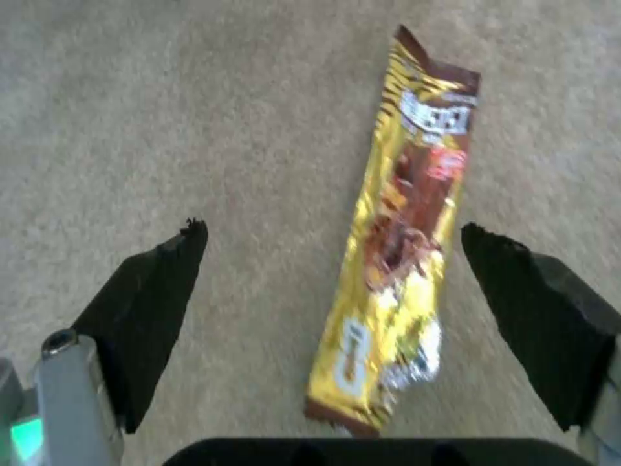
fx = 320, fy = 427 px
(1) The wrapper at (402, 245) — depth, in centimetres?
Solution: The picture puts the wrapper at (402, 245) at a depth of 19.4 cm.
(2) Pixel (260, 406) — depth, in centimetres?
Solution: The picture puts pixel (260, 406) at a depth of 18.3 cm.
(3) Pixel (146, 120) — depth, in centimetres?
Solution: The picture puts pixel (146, 120) at a depth of 22.8 cm.
(4) Pixel (18, 176) — depth, in centimetres?
Solution: The picture puts pixel (18, 176) at a depth of 21.5 cm.
(5) Pixel (485, 150) — depth, in centimetres?
Solution: The picture puts pixel (485, 150) at a depth of 22.7 cm.
(6) Pixel (308, 364) — depth, in centimetres?
Solution: The picture puts pixel (308, 364) at a depth of 19.0 cm.
